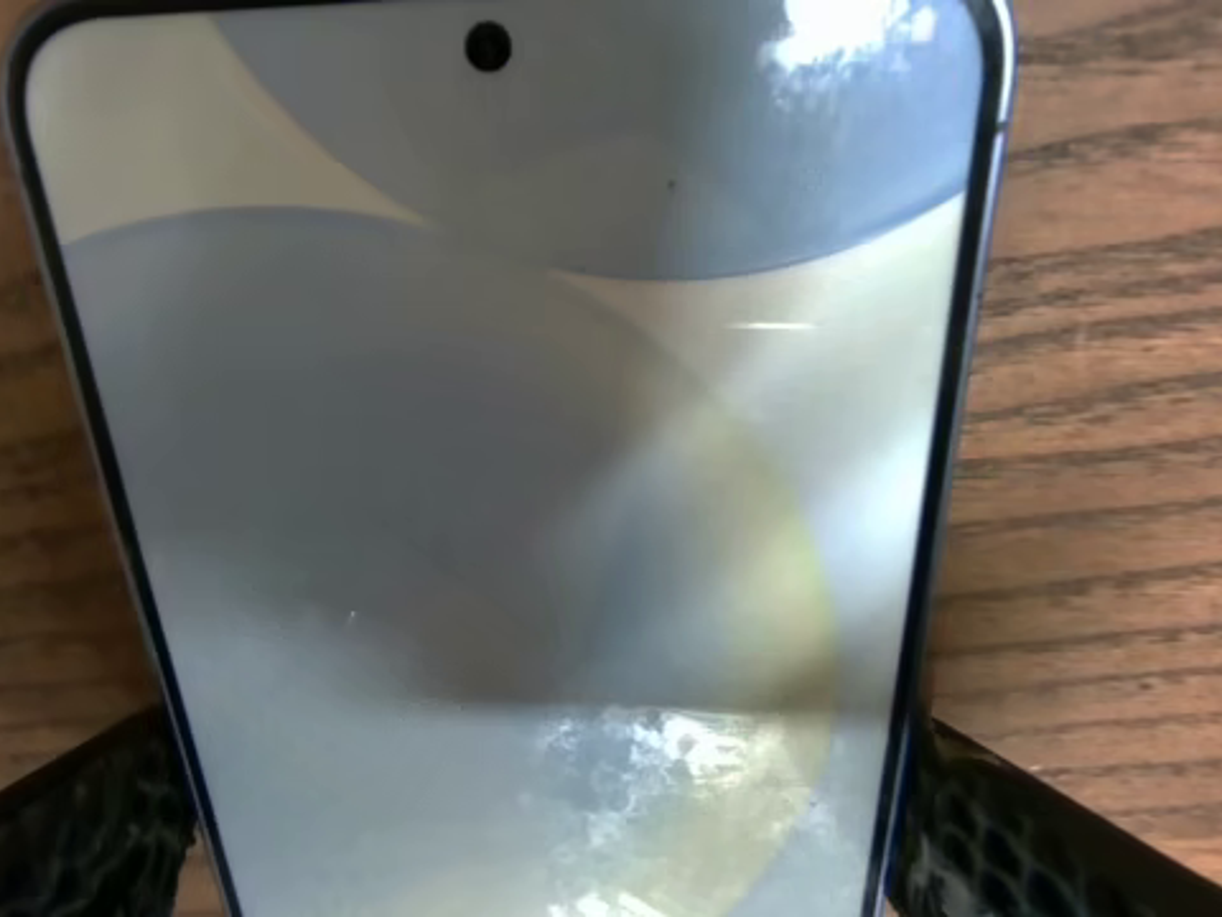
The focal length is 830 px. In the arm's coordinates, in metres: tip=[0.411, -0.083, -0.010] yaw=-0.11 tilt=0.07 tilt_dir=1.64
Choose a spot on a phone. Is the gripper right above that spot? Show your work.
Phone: pixel (512, 263)
Going straight down, the gripper lands at: (538, 753)
Gap right in the picture: about -0.002 m
Gap up in the picture: about 0.057 m
Picture right, in the arm's axes = (cos(yaw), sin(yaw)) = (cos(-0.11), sin(-0.11)) = (0.994, -0.110)
Picture up, in the arm's axes = (-sin(yaw), cos(yaw)) = (0.110, 0.994)
Move = gap right * picture right + gap up * picture up = -0.002 * (0.994, -0.110) + 0.057 * (0.110, 0.994) = (0.004, 0.057) m
Goal = tip + move = (0.411, -0.083) + (0.004, 0.057) = (0.415, -0.026) m
Distance to move = sqrt(0.004^2 + 0.057^2) = 0.057 m
Lined up (within 0.02 m)? 0.057 >= 0.02, so no
